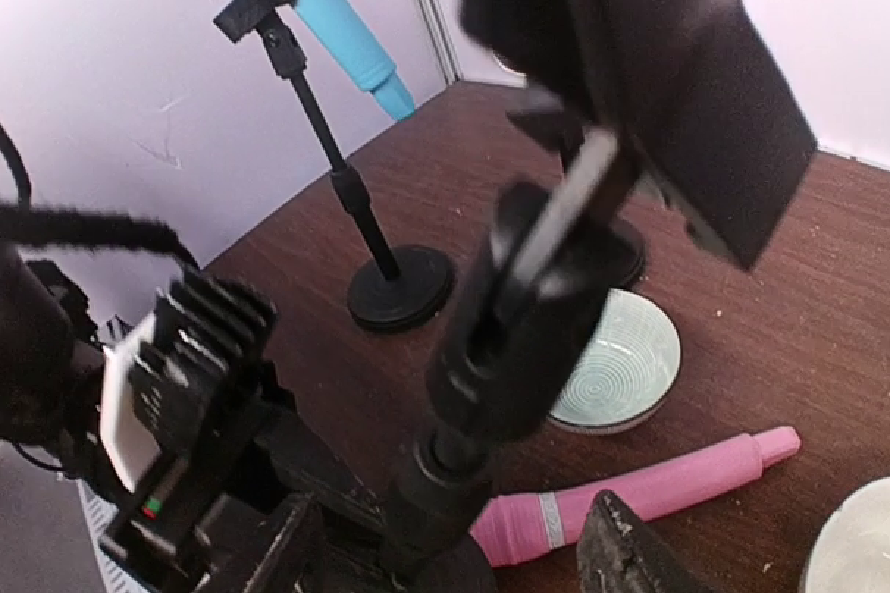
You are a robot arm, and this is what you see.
<question>Check the distance from my fingertips to the black microphone stand @ (403, 285). No need to be exact.</question>
<answer>The black microphone stand @ (403, 285) is 0.39 m away.</answer>
<question>Robot: what's my move to the pink microphone @ (520, 527) in my own frame, on all axes? No need to be exact.</question>
<answer>The move is 0.04 m to the right, 0.16 m down and 0.11 m forward.</answer>
<question>Relative to the hand, does the white bowl @ (621, 379) fall on the left or right?</question>
<answer>right</answer>
<question>Find the distance between the white bowl @ (621, 379) and the camera. No need to be exact.</question>
<answer>That's 0.33 m.</answer>
